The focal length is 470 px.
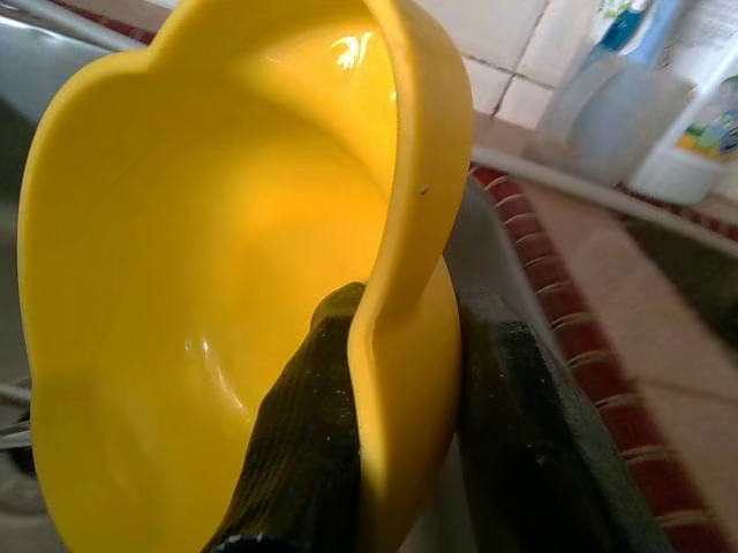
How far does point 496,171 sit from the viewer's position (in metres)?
0.276

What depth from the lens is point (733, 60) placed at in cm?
27.7

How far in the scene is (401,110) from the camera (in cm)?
5.2

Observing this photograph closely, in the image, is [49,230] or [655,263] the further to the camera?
[655,263]

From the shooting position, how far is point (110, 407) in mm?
145

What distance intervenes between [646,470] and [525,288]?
8.8 cm

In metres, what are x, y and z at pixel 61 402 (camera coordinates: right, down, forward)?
(-0.091, 0.039, 0.138)

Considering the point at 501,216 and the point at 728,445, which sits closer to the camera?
the point at 728,445

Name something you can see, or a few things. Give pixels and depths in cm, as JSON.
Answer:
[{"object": "yellow plastic bowl", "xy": [195, 265], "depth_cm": 14.3}]

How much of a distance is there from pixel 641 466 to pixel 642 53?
22.0 cm

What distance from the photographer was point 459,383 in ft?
0.232

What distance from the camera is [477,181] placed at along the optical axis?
268 mm

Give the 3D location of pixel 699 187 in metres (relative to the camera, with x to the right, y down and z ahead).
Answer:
(0.234, -0.059, 0.325)

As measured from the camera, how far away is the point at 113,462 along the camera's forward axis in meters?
0.143

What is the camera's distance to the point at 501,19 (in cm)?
33.1

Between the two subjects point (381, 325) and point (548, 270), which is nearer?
point (381, 325)

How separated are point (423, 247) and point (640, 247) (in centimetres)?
25.0

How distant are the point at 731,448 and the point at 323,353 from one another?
0.151 meters
